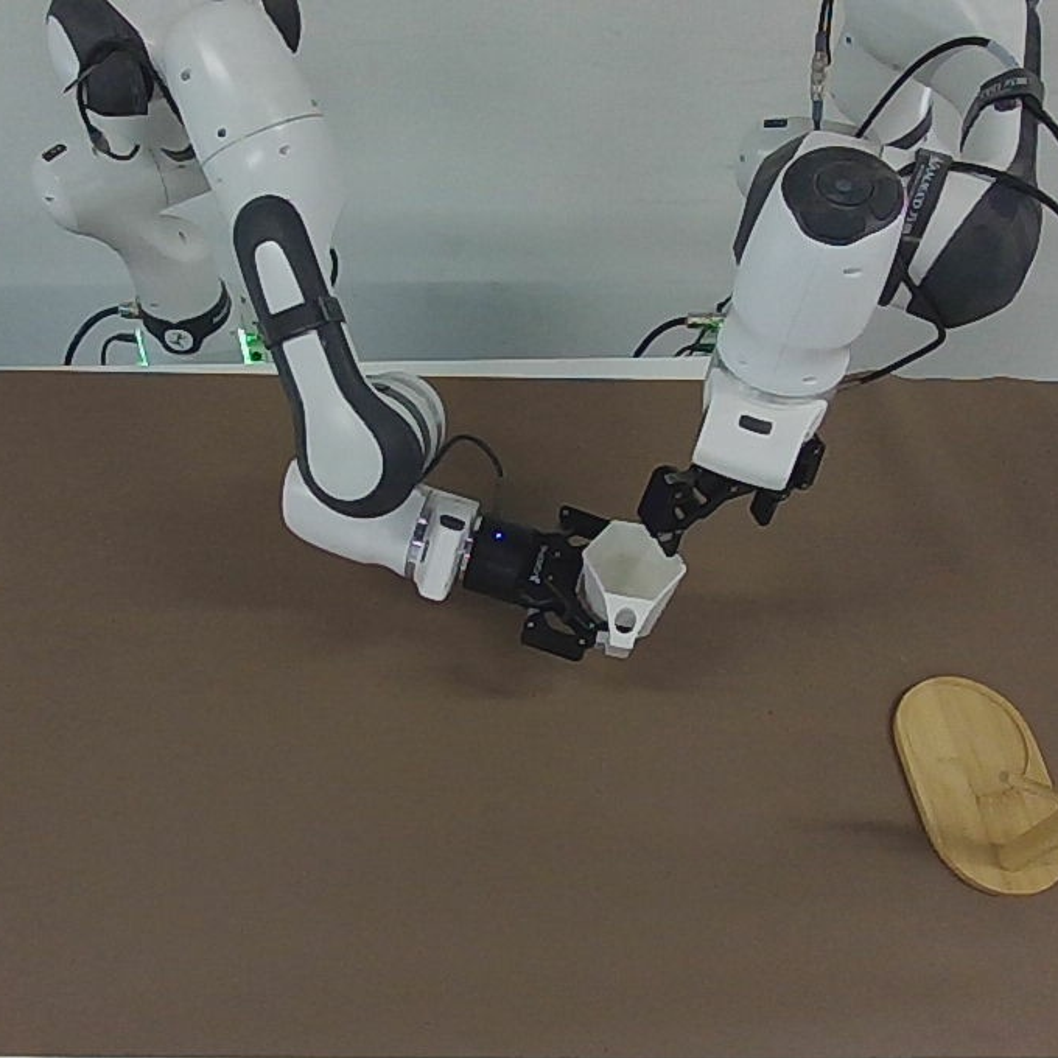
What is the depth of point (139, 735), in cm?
94.1
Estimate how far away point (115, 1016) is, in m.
0.792
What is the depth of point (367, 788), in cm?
91.5
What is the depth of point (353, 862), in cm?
87.2
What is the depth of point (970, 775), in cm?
91.8
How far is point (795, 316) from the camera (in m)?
0.574
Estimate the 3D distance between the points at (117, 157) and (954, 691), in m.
1.058
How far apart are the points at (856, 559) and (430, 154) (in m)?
1.049
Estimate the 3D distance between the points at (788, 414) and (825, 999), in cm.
50.7
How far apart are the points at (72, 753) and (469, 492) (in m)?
0.510
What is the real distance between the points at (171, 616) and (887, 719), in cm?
74.5
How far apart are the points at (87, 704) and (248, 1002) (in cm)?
34.0
